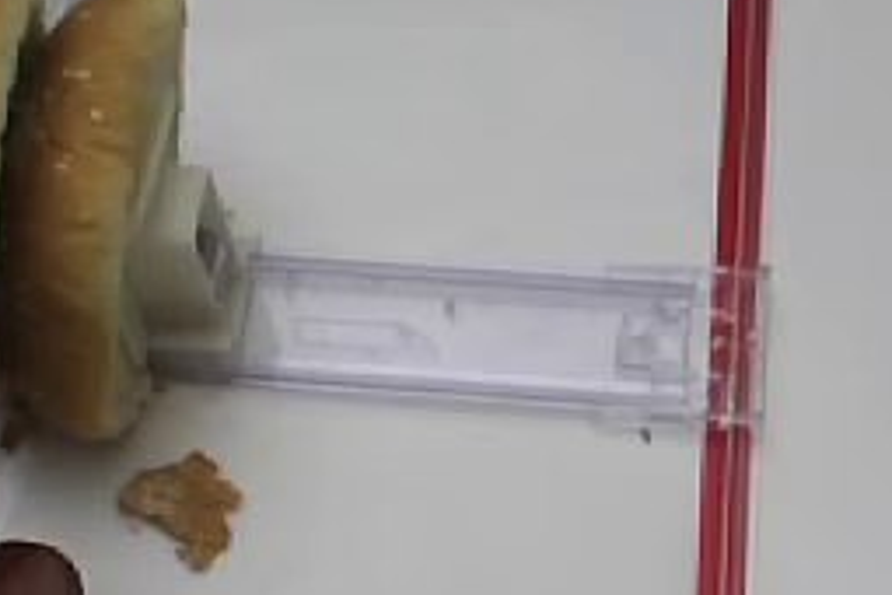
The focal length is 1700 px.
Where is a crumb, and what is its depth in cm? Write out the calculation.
Location: (187, 498)
Endpoints: (148, 470), (228, 537)
Apparent span = √((228 - 148)² + (537 - 470)²) = 104 px
Physical span ≈ 2.3 cm
Depth = focal length · physical span / apparent span = 1700 · 2.3 / 104 = 37.6 cm
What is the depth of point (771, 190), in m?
0.39
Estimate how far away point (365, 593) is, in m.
0.35
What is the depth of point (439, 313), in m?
0.38
